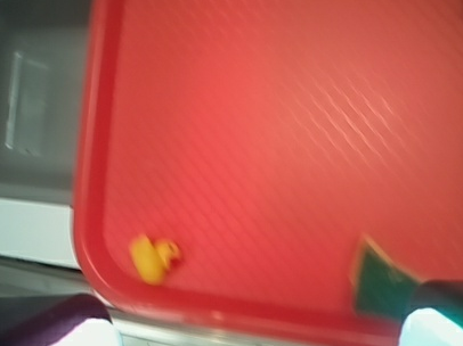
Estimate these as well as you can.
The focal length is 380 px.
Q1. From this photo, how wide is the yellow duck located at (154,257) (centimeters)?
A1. 3.1 centimeters

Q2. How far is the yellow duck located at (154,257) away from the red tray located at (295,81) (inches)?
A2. 6.1 inches

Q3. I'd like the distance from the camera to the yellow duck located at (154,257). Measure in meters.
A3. 0.253 meters

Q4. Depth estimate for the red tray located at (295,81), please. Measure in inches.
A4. 10.3 inches

